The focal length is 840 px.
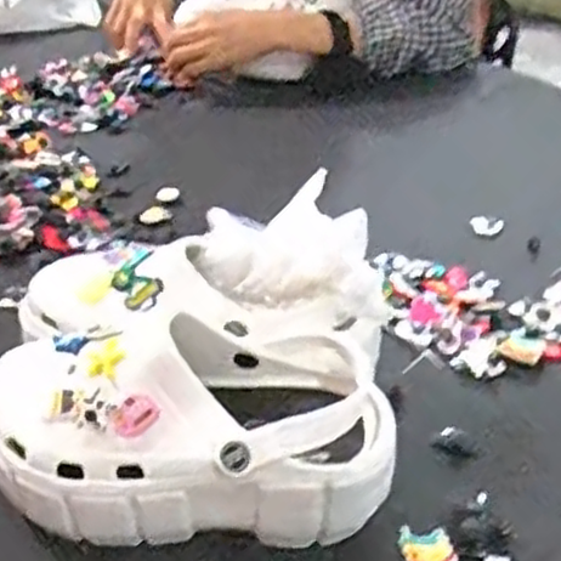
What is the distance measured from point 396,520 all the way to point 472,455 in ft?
0.26

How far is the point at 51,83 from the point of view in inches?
41.81

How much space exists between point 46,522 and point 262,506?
0.422 ft

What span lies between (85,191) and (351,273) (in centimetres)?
40.6

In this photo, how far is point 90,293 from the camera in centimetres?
57.4

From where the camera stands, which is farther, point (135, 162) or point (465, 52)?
point (465, 52)

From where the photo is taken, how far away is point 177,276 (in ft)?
1.79

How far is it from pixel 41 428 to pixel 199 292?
0.14 meters

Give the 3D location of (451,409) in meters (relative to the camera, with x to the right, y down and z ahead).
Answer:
(0.116, 0.088, 0.587)

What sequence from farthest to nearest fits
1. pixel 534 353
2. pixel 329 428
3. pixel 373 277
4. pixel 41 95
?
pixel 41 95 > pixel 534 353 > pixel 373 277 > pixel 329 428

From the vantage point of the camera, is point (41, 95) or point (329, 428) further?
point (41, 95)

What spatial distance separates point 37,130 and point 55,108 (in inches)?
1.96

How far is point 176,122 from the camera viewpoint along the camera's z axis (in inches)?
39.33

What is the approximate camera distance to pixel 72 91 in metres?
1.04

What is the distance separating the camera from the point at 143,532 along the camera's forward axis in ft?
1.56

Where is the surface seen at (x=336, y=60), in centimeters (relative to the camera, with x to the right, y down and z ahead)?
(6.8, -26.8, 103.1)

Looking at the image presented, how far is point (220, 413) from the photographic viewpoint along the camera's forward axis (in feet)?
1.48

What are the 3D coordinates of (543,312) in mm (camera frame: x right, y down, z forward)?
(200, 25, 662)

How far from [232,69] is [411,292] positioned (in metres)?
0.47

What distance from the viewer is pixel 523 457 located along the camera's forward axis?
551 mm

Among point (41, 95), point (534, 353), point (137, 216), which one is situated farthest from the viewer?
point (41, 95)

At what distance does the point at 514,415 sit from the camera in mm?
586

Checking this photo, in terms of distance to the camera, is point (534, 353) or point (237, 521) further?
point (534, 353)
